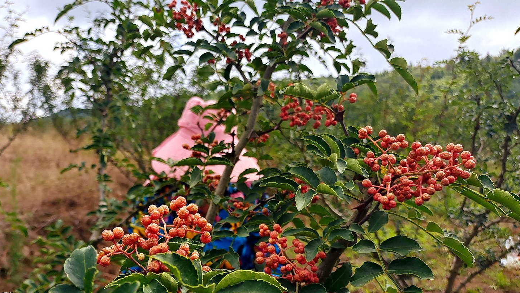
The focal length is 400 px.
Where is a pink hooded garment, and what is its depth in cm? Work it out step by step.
Pixel: (185, 137)
Endpoints: (169, 136), (256, 162)
Apparent span = √((256 - 169)² + (162 - 136)²) = 91 px
True span ≈ 33.0 cm
Distance = focal length × true span / apparent span = 400 × 33.0 / 91 = 145.1 cm
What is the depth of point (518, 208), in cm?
49.7
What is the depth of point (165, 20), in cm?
82.9
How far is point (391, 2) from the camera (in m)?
0.71
